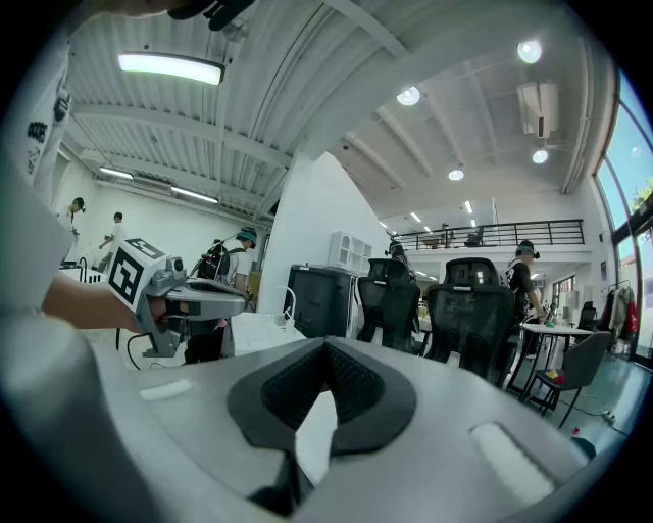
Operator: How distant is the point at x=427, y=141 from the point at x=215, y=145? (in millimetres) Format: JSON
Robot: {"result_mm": 5816}
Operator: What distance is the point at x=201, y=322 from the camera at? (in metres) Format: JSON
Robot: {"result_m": 0.151}
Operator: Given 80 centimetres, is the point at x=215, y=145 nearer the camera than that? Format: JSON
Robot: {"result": false}
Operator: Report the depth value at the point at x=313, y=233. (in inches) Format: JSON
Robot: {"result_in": 102.1}
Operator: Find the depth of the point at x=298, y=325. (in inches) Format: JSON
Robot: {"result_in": 52.4}
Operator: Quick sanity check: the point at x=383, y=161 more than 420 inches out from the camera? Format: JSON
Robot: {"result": false}
